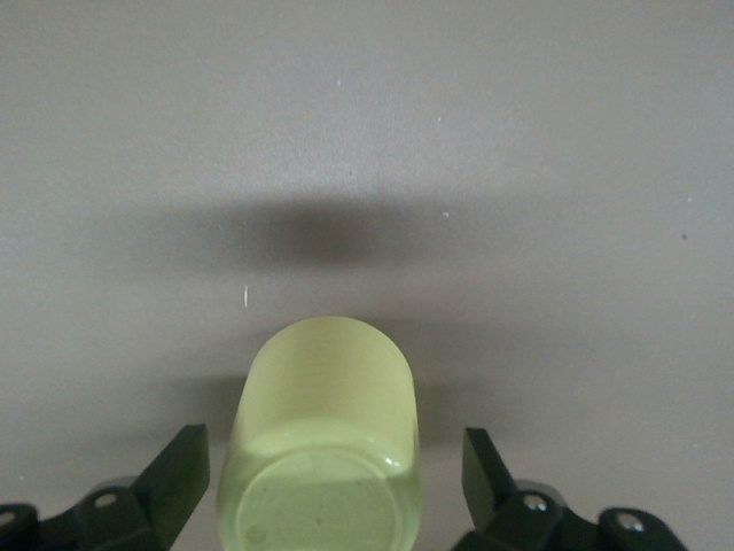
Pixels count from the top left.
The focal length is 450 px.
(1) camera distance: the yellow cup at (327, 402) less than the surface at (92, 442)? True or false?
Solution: True.
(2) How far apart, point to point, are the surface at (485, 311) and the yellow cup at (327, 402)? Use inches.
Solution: Approx. 4 inches.
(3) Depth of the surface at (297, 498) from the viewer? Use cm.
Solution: Approx. 11 centimetres.
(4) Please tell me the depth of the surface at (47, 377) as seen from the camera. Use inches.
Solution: Approx. 7 inches.
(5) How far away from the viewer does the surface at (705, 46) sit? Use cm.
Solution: Approx. 19 centimetres.
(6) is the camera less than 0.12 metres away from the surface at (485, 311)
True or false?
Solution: False.
